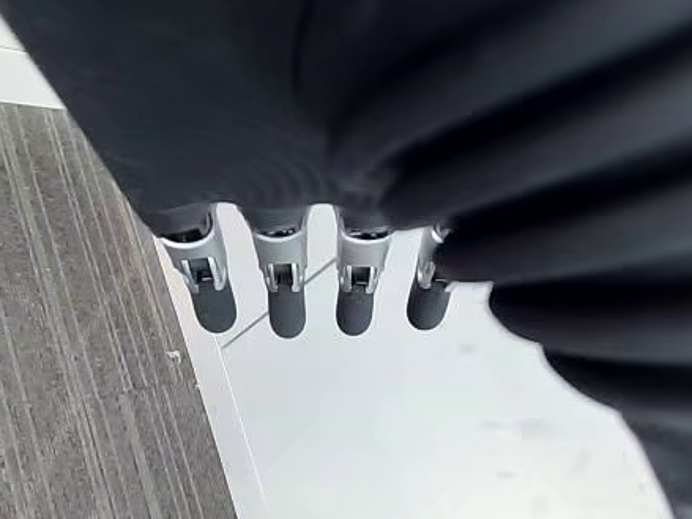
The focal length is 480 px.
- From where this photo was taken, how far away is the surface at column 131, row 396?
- 61.4 cm
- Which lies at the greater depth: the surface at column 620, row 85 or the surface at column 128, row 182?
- The surface at column 128, row 182
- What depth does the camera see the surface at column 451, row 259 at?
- 7.6 cm
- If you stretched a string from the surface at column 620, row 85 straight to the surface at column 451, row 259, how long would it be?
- 3.2 cm
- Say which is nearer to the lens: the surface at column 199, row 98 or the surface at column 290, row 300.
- The surface at column 199, row 98
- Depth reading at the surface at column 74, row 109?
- 7.1 cm
